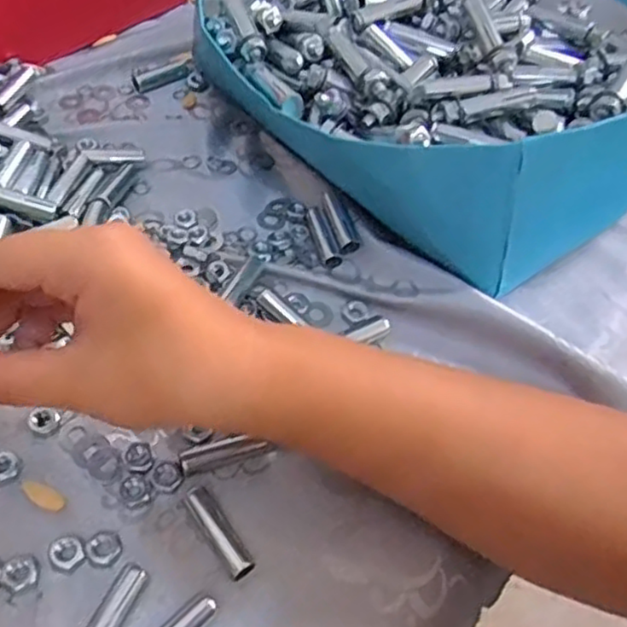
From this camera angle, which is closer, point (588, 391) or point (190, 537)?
point (190, 537)

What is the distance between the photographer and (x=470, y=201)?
32.3cm

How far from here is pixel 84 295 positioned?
0.212 meters

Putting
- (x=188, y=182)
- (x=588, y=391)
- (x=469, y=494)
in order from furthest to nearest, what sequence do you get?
(x=188, y=182) > (x=588, y=391) > (x=469, y=494)

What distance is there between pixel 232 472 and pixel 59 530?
0.248 feet

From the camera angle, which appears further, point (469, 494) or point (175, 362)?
point (469, 494)

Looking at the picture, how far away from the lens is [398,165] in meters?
0.314

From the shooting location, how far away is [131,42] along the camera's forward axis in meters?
0.486

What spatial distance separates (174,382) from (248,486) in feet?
0.293

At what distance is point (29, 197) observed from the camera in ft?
1.146

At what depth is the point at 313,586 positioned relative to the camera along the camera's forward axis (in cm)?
27.1

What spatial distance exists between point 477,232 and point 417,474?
0.136 m

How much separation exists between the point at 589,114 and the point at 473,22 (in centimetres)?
7.9

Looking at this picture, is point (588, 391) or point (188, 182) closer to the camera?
point (588, 391)

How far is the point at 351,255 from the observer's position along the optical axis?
0.374 m

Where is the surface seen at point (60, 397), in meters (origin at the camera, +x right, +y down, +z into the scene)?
(-0.086, 0.028, 0.221)

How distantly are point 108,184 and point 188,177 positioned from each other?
0.053 m

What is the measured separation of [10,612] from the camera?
24.9 cm

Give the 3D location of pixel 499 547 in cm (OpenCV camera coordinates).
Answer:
(7.2, 9.1, 27.0)

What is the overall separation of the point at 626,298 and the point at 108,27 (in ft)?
1.319

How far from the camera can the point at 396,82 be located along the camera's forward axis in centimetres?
33.9

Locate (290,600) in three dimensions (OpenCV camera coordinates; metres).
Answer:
(-0.010, 0.114, 0.267)

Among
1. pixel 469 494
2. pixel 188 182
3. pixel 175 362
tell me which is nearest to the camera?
pixel 175 362
